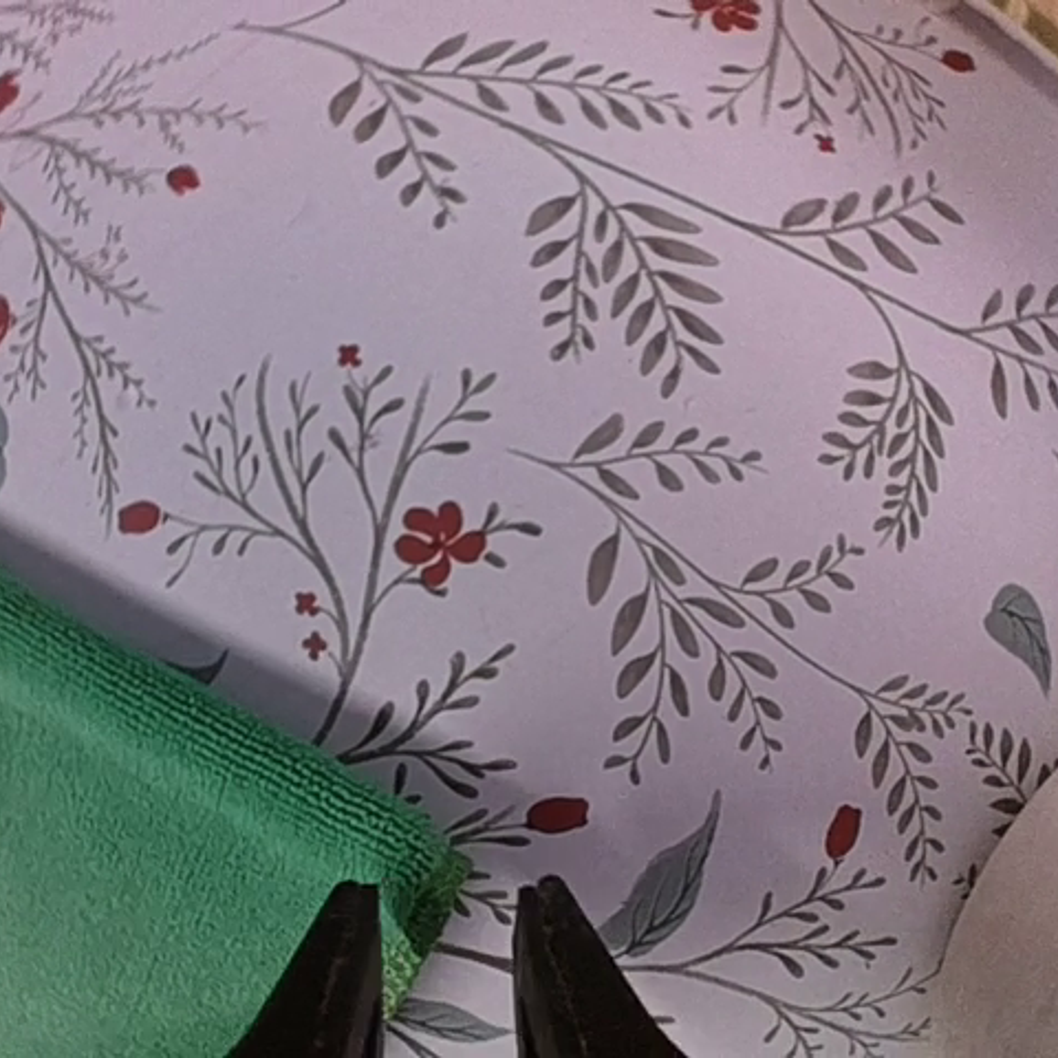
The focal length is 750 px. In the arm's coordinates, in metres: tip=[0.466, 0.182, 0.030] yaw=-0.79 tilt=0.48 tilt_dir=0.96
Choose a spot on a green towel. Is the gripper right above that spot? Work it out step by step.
Green towel: pixel (16, 843)
Where the gripper would land: (455, 869)
Offset right in the image ≈ -0.078 m
Offset up in the image ≈ -0.002 m
Image right, in the arm's axes = (cos(yaw), sin(yaw)) = (cos(-0.79), sin(-0.79)) = (0.704, -0.710)
Image up, in the arm's axes = (-sin(yaw), cos(yaw)) = (0.710, 0.704)
Move = offset right × image right + offset up × image up = -0.078 × (0.704, -0.710) + (-0.002) × (0.710, 0.704) = (-0.056, 0.054) m
Target = tip + move = (0.466, 0.182) + (-0.056, 0.054) = (0.410, 0.236) m
Distance to move = √((-0.056)² + 0.054²) = 0.078 m
Lined up (within 0.02 m)? 0.078 ≥ 0.02, so no
